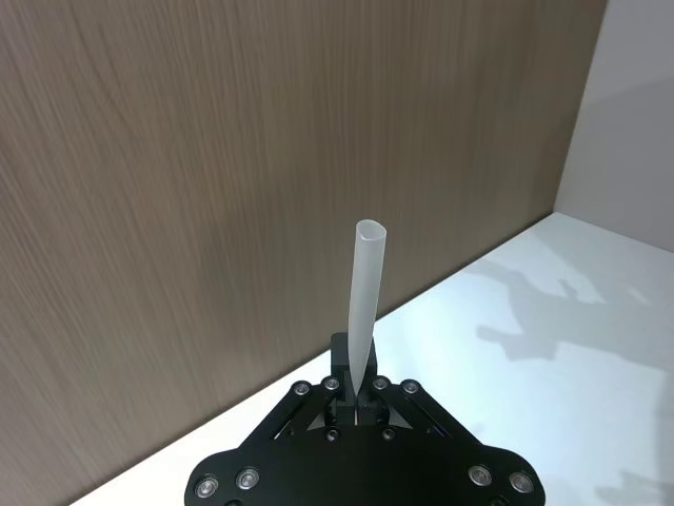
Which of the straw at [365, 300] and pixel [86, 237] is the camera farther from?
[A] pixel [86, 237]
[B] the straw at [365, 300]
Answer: A
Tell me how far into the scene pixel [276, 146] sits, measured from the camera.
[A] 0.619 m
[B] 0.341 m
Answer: B
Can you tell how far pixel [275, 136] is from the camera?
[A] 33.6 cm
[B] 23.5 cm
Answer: A
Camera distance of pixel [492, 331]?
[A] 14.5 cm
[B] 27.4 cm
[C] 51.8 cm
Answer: C
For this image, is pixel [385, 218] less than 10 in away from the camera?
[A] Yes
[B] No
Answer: B
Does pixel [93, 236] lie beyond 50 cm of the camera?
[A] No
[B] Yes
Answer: A
